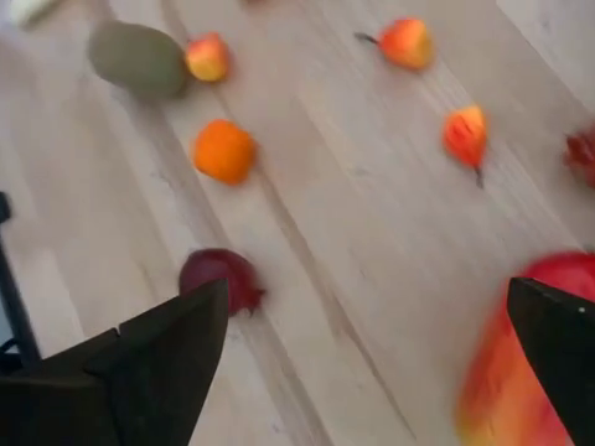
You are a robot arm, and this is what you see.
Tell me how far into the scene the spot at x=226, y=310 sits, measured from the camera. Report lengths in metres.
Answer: ~0.106m
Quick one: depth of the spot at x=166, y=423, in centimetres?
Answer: ~7.6cm
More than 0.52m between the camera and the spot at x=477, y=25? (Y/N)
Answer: N
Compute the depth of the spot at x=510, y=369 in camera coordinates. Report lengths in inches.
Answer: ~6.8in
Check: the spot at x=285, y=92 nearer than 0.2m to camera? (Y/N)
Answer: N
